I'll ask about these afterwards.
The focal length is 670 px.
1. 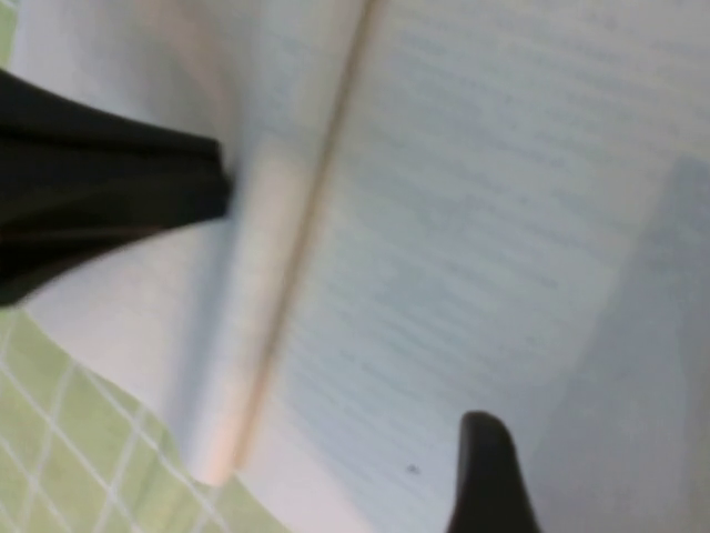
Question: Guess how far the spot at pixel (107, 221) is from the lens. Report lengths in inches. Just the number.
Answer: 7.2

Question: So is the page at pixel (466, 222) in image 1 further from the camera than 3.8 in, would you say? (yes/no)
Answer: yes

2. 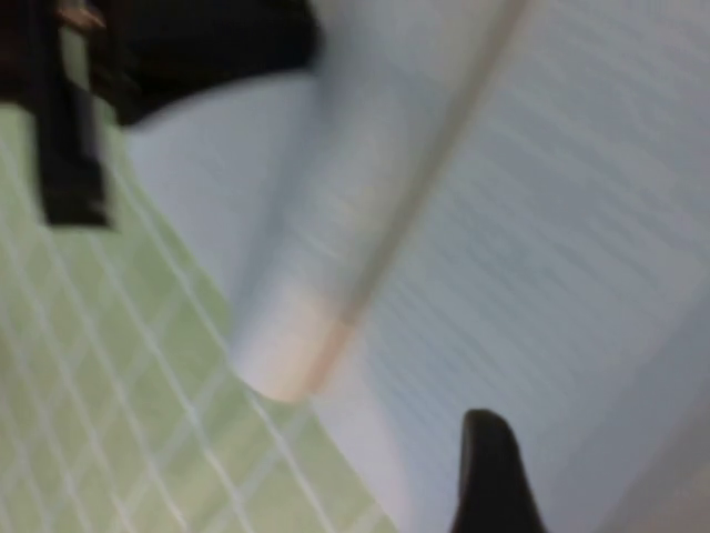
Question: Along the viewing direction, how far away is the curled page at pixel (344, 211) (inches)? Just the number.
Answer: 8.8

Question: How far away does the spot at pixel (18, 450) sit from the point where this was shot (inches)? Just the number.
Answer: 17.7

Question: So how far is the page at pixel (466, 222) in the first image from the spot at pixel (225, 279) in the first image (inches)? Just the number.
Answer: 3.2

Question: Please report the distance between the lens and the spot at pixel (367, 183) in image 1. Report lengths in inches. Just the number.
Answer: 7.4

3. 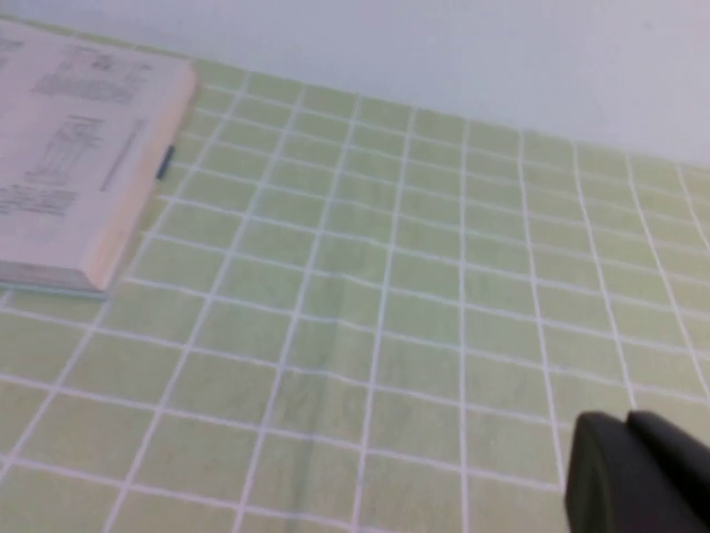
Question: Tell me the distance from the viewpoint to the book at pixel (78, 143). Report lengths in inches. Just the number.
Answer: 16.9

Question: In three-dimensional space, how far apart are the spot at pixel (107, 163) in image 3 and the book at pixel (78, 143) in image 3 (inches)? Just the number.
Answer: 1.0

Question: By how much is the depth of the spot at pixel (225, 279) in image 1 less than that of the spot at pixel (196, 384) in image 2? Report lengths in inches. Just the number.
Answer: 4.6

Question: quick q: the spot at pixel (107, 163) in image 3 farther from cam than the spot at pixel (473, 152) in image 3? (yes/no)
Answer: no

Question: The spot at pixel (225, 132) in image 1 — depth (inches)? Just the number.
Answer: 8.1

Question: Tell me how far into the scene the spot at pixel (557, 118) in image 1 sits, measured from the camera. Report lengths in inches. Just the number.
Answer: 6.3

